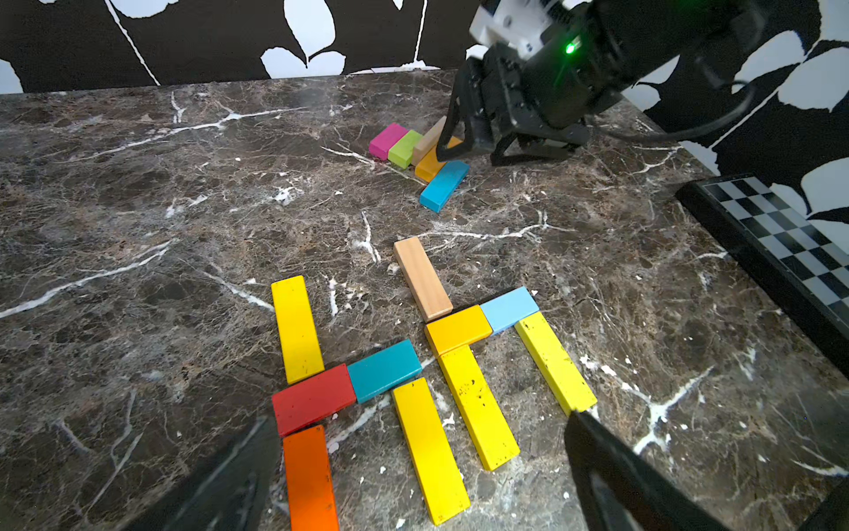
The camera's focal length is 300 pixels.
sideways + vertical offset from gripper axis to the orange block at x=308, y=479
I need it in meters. Left by 0.08 m, down by 0.14 m.
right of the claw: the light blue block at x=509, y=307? Yes.
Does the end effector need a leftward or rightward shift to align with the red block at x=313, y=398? Left.
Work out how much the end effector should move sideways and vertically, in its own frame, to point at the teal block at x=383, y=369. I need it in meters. Left by 0.03 m, down by 0.11 m.
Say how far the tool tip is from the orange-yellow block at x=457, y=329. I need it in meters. ~0.19 m.
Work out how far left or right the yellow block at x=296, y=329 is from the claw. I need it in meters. Left by 0.11 m.
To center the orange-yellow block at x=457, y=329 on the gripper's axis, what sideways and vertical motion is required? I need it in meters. Right by 0.04 m, down by 0.10 m.
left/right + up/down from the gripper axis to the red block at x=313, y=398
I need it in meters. Left by 0.08 m, down by 0.11 m.
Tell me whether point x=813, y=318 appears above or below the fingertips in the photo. Above.
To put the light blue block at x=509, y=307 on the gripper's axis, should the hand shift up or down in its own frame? Down.
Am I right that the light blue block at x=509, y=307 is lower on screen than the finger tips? No.
